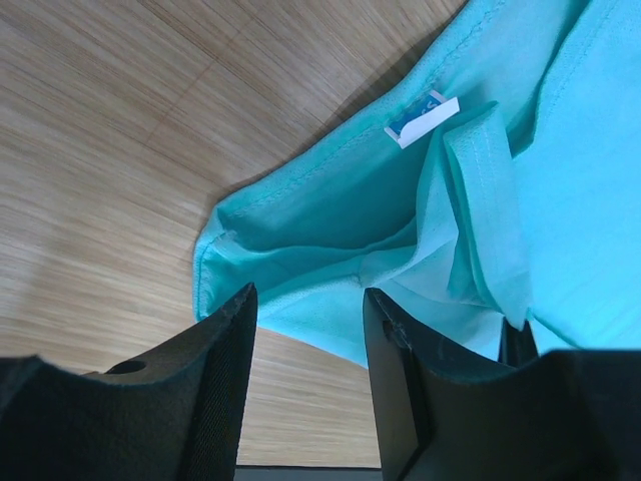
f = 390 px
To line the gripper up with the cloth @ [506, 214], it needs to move 0.095m right.
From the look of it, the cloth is 0.193m from the camera.
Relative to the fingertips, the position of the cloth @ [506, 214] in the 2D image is higher.
